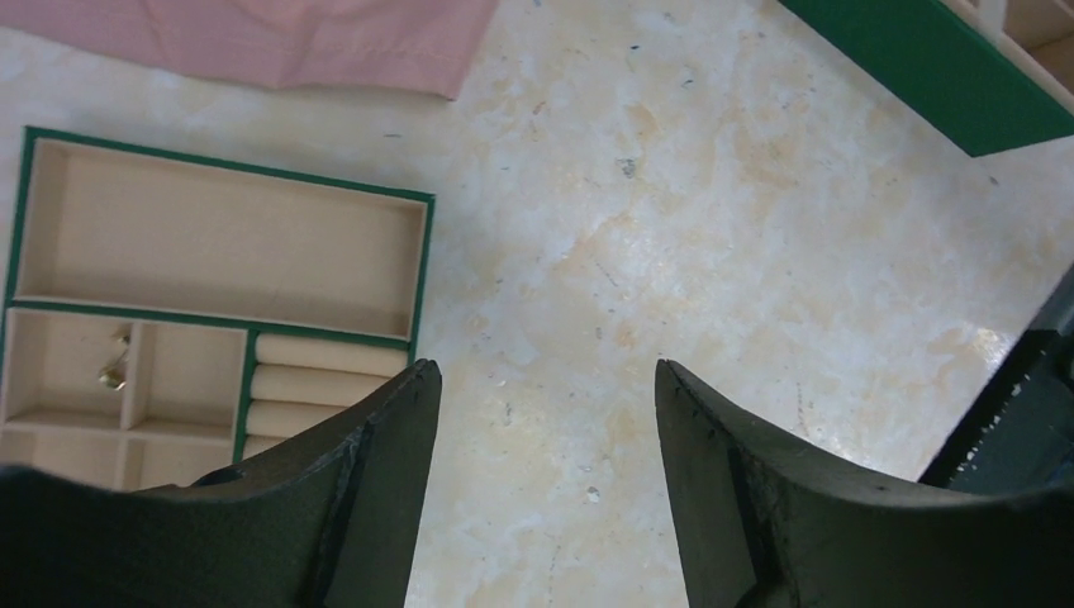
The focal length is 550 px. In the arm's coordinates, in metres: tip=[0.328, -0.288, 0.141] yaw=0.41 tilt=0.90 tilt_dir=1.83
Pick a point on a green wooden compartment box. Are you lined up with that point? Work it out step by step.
Green wooden compartment box: pixel (218, 278)
Spot straight below the gripper: (499, 346)
Error right in the image ≈ -0.126 m
Error up in the image ≈ 0.032 m
Image right, in the arm's axes = (cos(yaw), sin(yaw)) = (cos(0.41), sin(0.41)) = (0.917, 0.399)
Image up, in the arm's axes = (-sin(yaw), cos(yaw)) = (-0.399, 0.917)
Move = error right × image right + error up × image up = -0.126 × (0.917, 0.399) + 0.032 × (-0.399, 0.917) = (-0.128, -0.021) m
Goal = tip + move = (0.328, -0.288) + (-0.128, -0.021) = (0.200, -0.309) m
Distance to move = √((-0.128)² + (-0.021)²) = 0.130 m
Lined up (within 0.02 m)? 0.130 ≥ 0.02, so no
